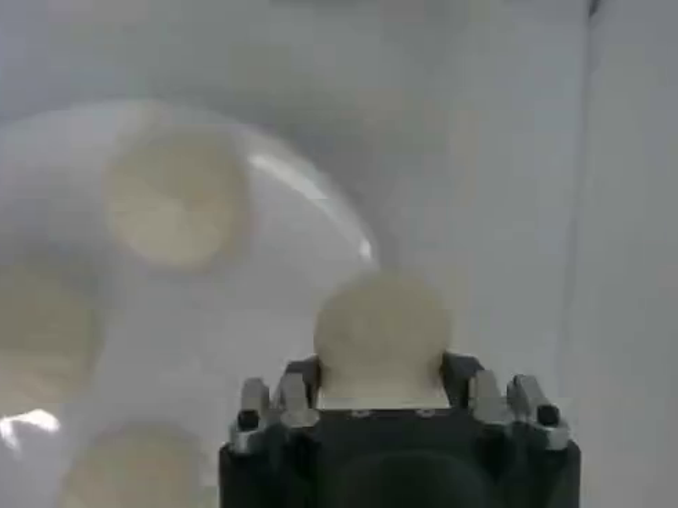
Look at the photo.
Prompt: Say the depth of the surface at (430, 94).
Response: About 33.9 centimetres

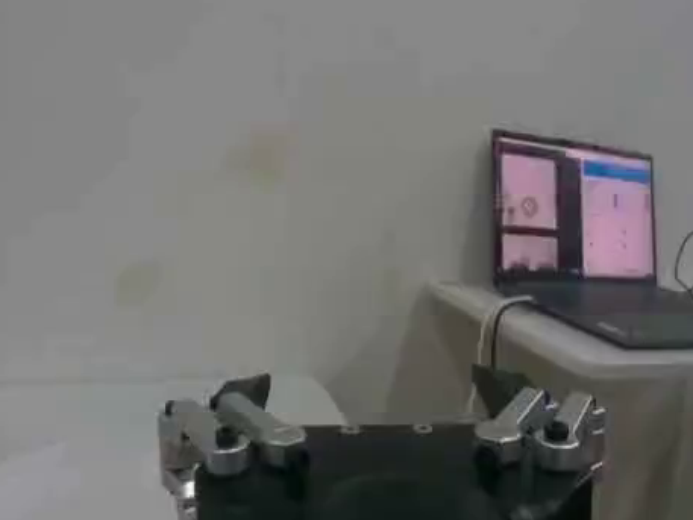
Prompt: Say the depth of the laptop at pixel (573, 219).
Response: About 83.9 centimetres

